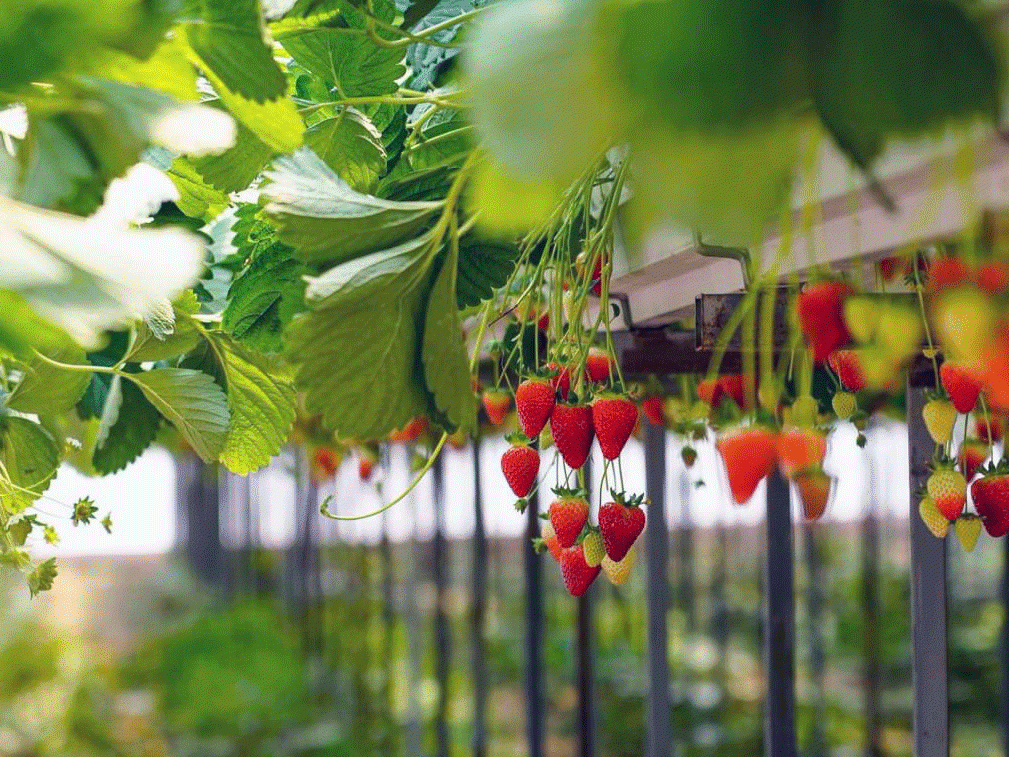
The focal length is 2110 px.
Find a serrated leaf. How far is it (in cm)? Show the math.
Pixel: (447, 353)
Edge pixels: (442, 261), (453, 430)
Size in pixels = sqrt((453 - 442)^2 + (430 - 261)^2) = 169 px
True size: about 8.3 cm
Depth = focal length * true size / size in pixels = 2110 * 8.3 / 169 = 103.6 cm
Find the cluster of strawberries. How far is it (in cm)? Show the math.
Pixel: (573, 447)
Edge pixels: (551, 364), (613, 582)
Size in pixels = sqrt((613 - 551)^2 + (582 - 364)^2) = 227 px
True size: about 13.2 cm
Depth = focal length * true size / size in pixels = 2110 * 13.2 / 227 = 122.7 cm
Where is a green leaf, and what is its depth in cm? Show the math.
Pixel: (899, 64)
Edge pixels: (813, 58), (1002, 71)
Size in pixels = sqrt((1002 - 813)^2 + (71 - 58)^2) = 189 px
True size: about 6.5 cm
Depth = focal length * true size / size in pixels = 2110 * 6.5 / 189 = 72.6 cm
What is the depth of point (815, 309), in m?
0.873
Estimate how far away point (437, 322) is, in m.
1.034
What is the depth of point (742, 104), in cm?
71.2
